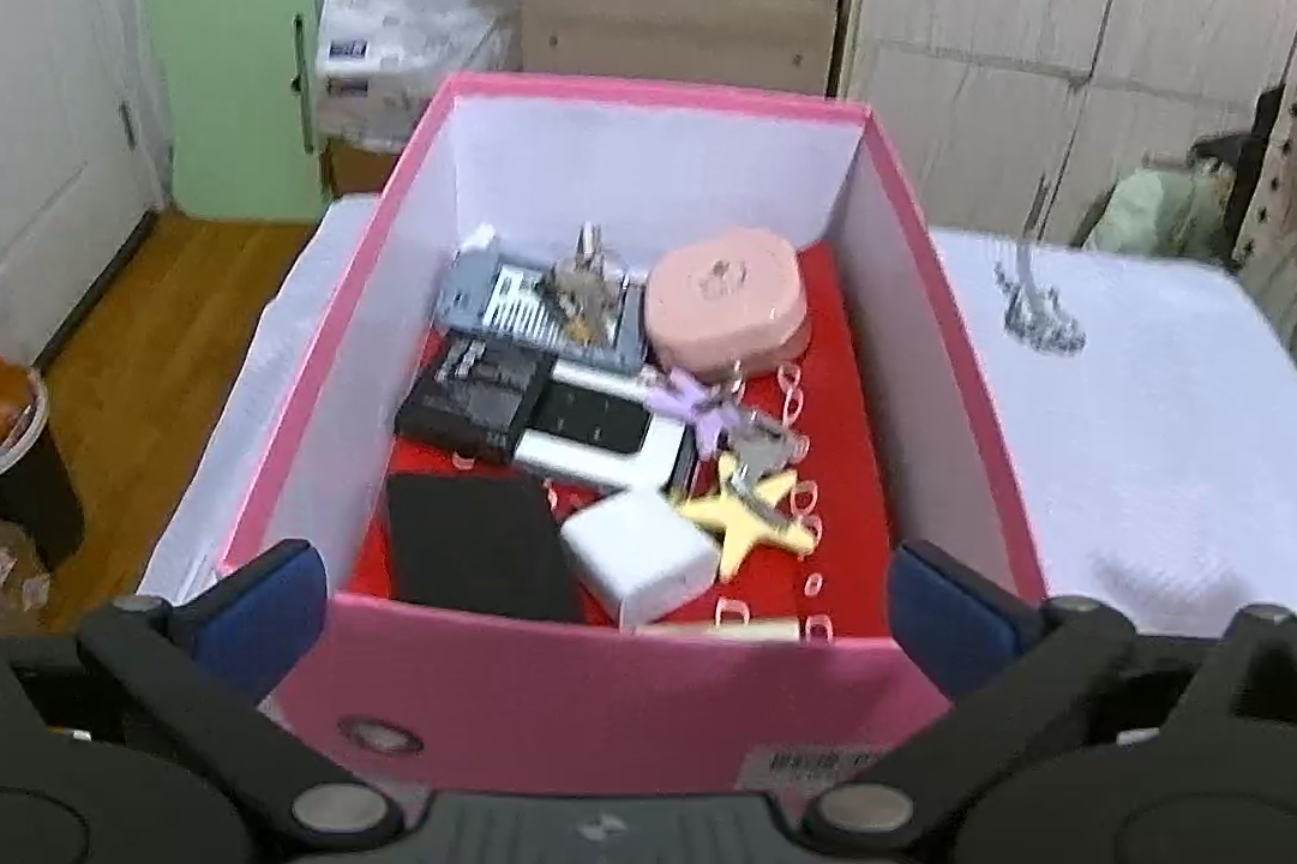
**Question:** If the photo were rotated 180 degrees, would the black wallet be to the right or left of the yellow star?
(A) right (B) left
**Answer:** A

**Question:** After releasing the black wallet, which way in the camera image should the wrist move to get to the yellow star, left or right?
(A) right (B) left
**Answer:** A

